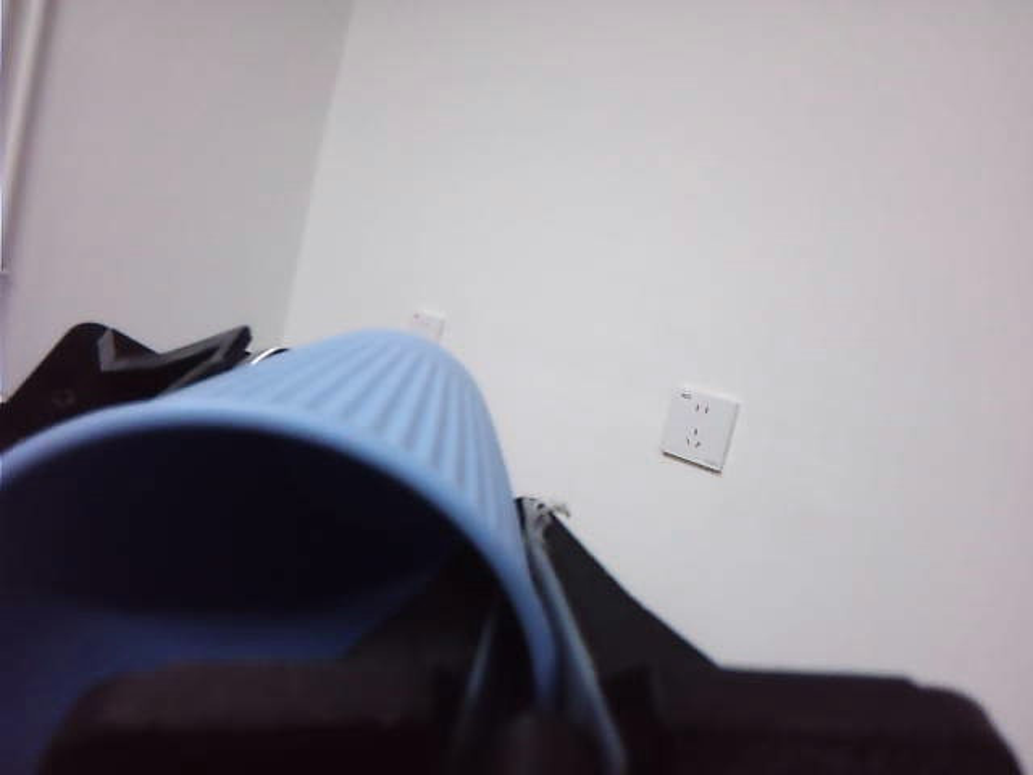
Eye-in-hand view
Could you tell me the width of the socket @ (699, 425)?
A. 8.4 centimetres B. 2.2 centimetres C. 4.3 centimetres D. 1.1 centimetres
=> A.
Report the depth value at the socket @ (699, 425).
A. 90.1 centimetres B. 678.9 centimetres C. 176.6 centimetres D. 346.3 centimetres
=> A.
